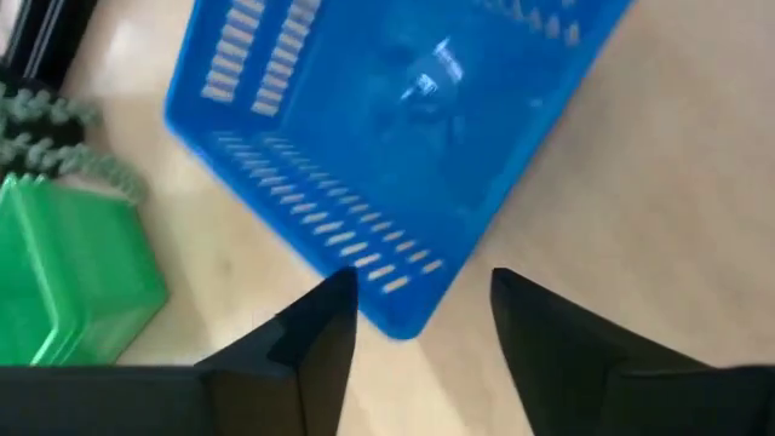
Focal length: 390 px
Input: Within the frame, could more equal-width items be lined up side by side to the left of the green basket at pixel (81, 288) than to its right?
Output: No
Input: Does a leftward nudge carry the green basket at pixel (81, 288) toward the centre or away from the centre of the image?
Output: Away from the centre
